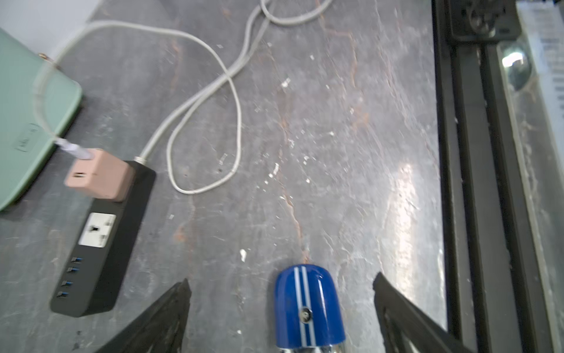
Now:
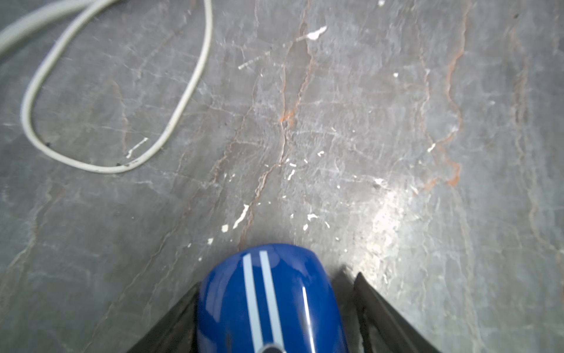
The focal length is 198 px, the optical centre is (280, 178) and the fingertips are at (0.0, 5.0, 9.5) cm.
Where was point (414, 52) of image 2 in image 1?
[333, 73]
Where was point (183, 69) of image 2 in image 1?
[231, 120]
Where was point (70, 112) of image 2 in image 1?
[189, 156]
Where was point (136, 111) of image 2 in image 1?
[217, 145]
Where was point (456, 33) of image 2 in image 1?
[351, 56]
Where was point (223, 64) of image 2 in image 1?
[248, 112]
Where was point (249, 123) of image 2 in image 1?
[268, 131]
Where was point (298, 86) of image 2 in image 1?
[284, 108]
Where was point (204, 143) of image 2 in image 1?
[250, 147]
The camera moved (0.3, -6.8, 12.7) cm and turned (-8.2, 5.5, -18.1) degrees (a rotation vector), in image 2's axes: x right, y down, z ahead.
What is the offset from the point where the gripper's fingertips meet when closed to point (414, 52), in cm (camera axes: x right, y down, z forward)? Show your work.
Same point in image 1: (333, 73)
Lens distortion: small
With the camera's turn undone = (333, 73) rotated by (8.2, -5.5, 18.1) degrees = (353, 59)
Shift in x = 353 − 414 = -61 px
Pixels from centre = 353 − 280 = 73 px
Depth = (focal length × move right − pixels from centre × move ahead) / shift = (198 × 0.3 − 73 × 12.7) / (-61) = (59.4 − 927.1) / (-61) = -867.7 / (-61) = 14.2 cm
Right of the camera ≈ 9.7 cm
Down from the camera ≈ -8.5 cm
Offset = (right, down, depth) − fingertips = (9.7, -8.5, 14.2) − (0.0, 5.0, 9.5) = (9.7, -13.5, 4.7) cm
Between the fingers? no
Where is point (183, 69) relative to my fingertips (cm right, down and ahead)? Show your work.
Same point in image 1: (231, 120)
Lens distortion: small
With the camera's turn undone = (231, 120) rotated by (8.2, -5.5, 18.1) degrees = (234, 69)
Shift in x = 234 − 183 = 51 px
Pixels from centre = 234 − 280 = -46 px
Depth = (focal length × move right − pixels from centre × move ahead) / shift = (198 × 0.3 − (-46) × 12.7) / 51 = (59.4 − (-584.2)) / 51 = 643.6 / 51 = 12.6 cm
Right of the camera ≈ -6.2 cm
Down from the camera ≈ -6.5 cm
Offset = (right, down, depth) − fingertips = (-6.2, -6.5, 12.6) − (0.0, 5.0, 9.5) = (-6.2, -11.5, 3.1) cm
Between the fingers? no
